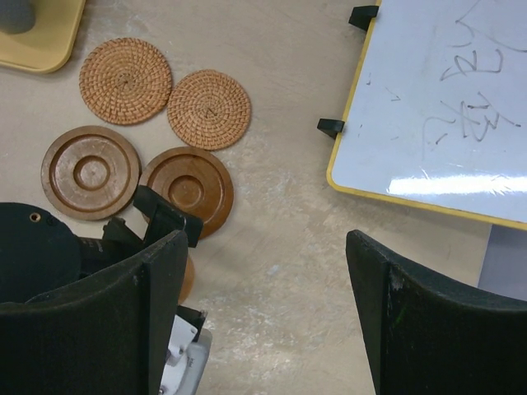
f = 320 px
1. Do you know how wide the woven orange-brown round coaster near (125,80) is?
about 10.6 centimeters
